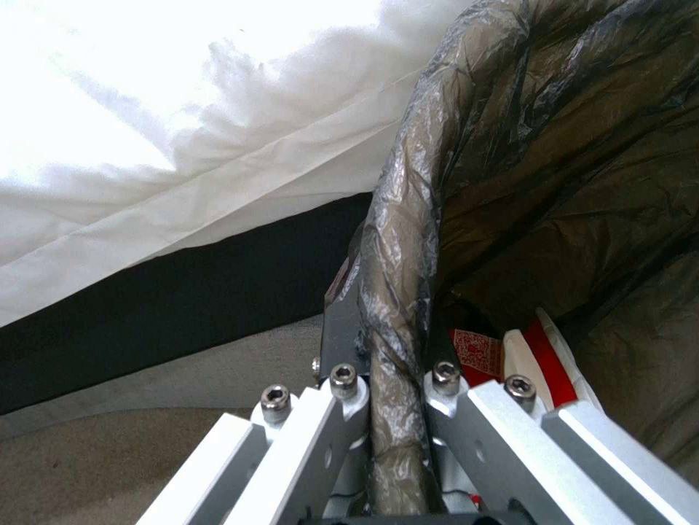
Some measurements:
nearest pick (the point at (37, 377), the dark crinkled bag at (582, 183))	the dark crinkled bag at (582, 183)
